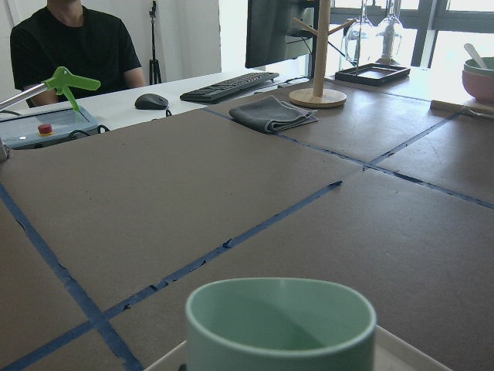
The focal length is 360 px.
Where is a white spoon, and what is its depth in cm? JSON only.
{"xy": [468, 46], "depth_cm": 76.7}
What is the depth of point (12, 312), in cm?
28.0
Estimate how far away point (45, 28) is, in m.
1.25
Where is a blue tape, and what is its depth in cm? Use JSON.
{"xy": [89, 308], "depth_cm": 28.3}
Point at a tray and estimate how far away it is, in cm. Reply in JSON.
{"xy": [373, 73], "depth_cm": 101.6}
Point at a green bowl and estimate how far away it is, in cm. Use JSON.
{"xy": [471, 66], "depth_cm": 76.6}
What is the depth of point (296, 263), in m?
0.33
